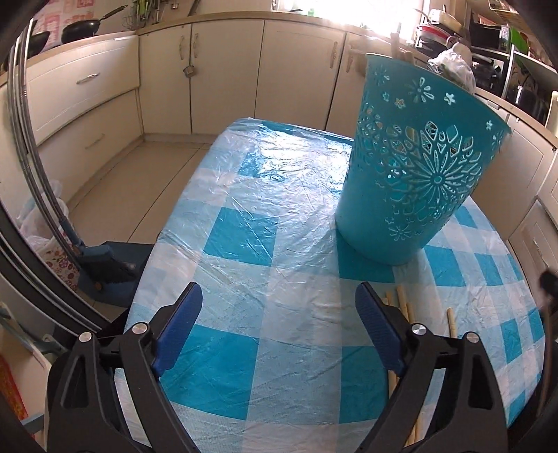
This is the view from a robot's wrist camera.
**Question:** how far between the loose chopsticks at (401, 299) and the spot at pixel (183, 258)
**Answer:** 7.1 in

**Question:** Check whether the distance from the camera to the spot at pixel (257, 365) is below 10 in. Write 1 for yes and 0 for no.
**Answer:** 1

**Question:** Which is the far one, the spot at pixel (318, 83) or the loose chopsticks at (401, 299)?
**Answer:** the spot at pixel (318, 83)

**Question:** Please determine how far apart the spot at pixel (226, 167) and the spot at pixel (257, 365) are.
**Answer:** 8.4 in

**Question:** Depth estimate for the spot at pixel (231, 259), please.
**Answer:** 6.4 in

